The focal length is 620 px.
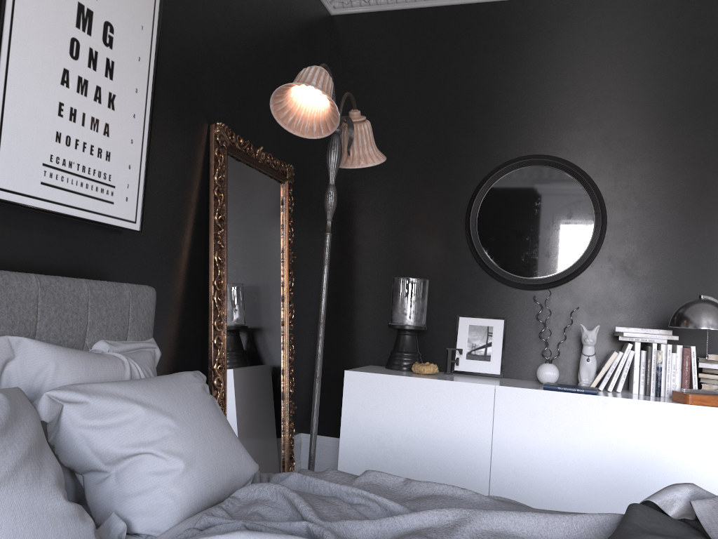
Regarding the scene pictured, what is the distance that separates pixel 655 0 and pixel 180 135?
3.23 m

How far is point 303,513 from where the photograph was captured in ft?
5.14

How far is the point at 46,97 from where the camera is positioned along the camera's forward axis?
216cm

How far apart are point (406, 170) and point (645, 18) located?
1853 millimetres

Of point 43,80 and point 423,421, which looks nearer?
point 43,80

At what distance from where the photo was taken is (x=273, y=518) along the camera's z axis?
5.39 feet

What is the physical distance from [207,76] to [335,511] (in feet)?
7.84

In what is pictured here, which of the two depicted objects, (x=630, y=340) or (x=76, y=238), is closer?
(x=76, y=238)

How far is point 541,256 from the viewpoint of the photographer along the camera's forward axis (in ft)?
13.7

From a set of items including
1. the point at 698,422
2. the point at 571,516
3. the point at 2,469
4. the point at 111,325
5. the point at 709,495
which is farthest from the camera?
the point at 698,422

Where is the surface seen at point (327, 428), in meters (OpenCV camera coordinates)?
(-0.23, 1.08, 4.58)

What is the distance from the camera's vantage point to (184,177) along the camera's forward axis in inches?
120

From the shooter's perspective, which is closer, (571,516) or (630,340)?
(571,516)

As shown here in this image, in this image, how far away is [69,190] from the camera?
7.51 feet

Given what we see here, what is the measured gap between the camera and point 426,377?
150 inches

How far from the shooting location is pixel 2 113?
6.56 feet

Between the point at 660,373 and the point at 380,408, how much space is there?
64.8 inches

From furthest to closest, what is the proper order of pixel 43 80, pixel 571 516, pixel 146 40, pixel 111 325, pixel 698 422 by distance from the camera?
pixel 698 422 → pixel 146 40 → pixel 111 325 → pixel 43 80 → pixel 571 516

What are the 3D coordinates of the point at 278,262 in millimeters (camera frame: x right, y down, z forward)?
(-513, -125, 3936)

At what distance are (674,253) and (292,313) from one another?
97.7 inches

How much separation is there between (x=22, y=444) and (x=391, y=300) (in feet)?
10.0

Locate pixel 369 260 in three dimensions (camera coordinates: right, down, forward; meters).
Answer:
(0.08, -0.16, 4.57)

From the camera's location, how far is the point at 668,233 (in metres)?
3.98
